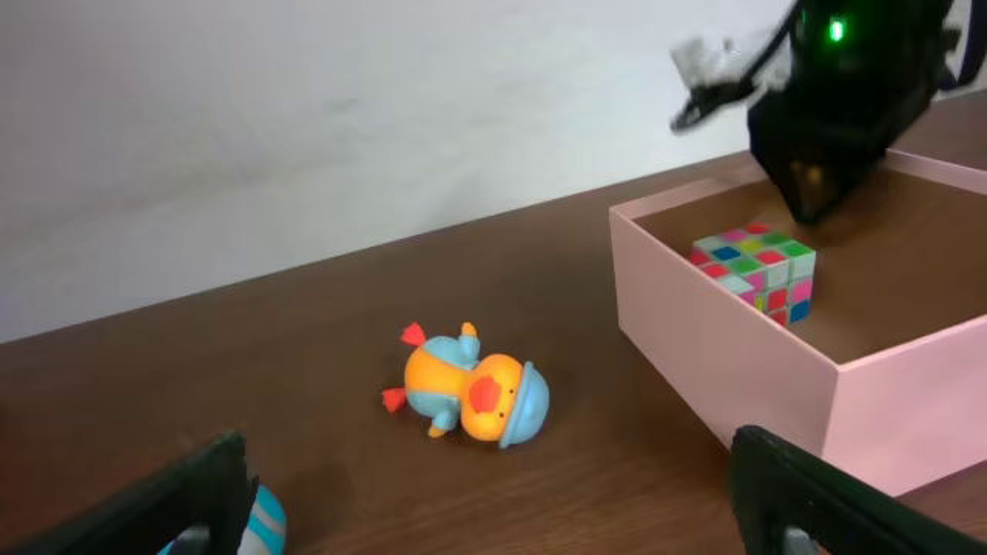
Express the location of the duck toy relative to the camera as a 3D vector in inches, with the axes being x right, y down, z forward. -0.2, 2.6, 11.5
